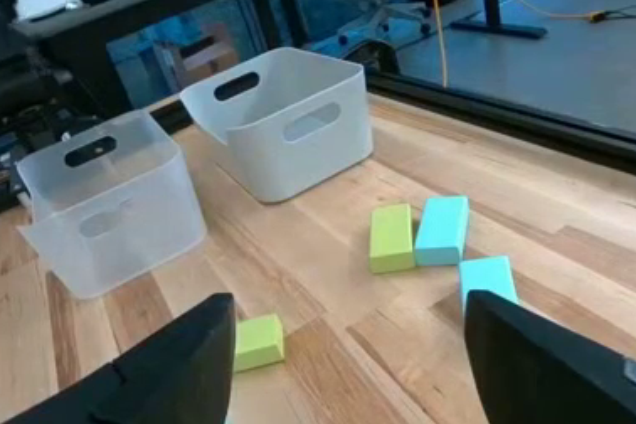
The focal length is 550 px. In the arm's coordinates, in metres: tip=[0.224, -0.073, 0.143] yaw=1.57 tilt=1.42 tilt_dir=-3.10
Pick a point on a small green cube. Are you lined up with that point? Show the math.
Small green cube: pixel (258, 333)
Going straight down, the gripper lands: below the image
Error right in the image ~ -0.083 m
Error up in the image ~ 0.173 m
Image right, in the arm's axes = (cos(yaw), sin(yaw)) = (cos(1.57), sin(1.57)) = (0.001, 1.000)
Image up, in the arm's axes = (-sin(yaw), cos(yaw)) = (-1.000, 0.001)
Move = error right * image right + error up * image up = -0.083 * (0.001, 1.000) + 0.173 * (-1.000, 0.001) = (-0.173, -0.083) m
New position = tip + move = (0.224, -0.073) + (-0.173, -0.083) = (0.051, -0.156) m
Length of the move = sqrt((-0.173)**2 + (-0.083)**2) = 0.192 m
Lined up (within 0.02 m)? 0.192 >= 0.02, so no
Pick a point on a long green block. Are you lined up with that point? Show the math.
Long green block: pixel (389, 224)
Going straight down, the gripper lands: below the image
Error right in the image ~ 0.012 m
Error up in the image ~ 0.255 m
Image right, in the arm's axes = (cos(yaw), sin(yaw)) = (cos(1.57), sin(1.57)) = (0.001, 1.000)
Image up, in the arm's axes = (-sin(yaw), cos(yaw)) = (-1.000, 0.001)
Move = error right * image right + error up * image up = 0.012 * (0.001, 1.000) + 0.255 * (-1.000, 0.001) = (-0.255, 0.012) m
New position = tip + move = (0.224, -0.073) + (-0.255, 0.012) = (-0.031, -0.061) m
Length of the move = sqrt((-0.255)**2 + 0.012**2) = 0.255 m
Lined up (within 0.02 m)? 0.255 >= 0.02, so no
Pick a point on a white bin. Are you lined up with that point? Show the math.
White bin: pixel (116, 211)
Going straight down, the gripper lands: below the image
Error right in the image ~ -0.190 m
Error up in the image ~ 0.288 m
Image right, in the arm's axes = (cos(yaw), sin(yaw)) = (cos(1.57), sin(1.57)) = (0.001, 1.000)
Image up, in the arm's axes = (-sin(yaw), cos(yaw)) = (-1.000, 0.001)
Move = error right * image right + error up * image up = -0.190 * (0.001, 1.000) + 0.288 * (-1.000, 0.001) = (-0.288, -0.190) m
New position = tip + move = (0.224, -0.073) + (-0.288, -0.190) = (-0.064, -0.263) m
Length of the move = sqrt((-0.288)**2 + (-0.190)**2) = 0.345 m
Lined up (within 0.02 m)? 0.345 >= 0.02, so no
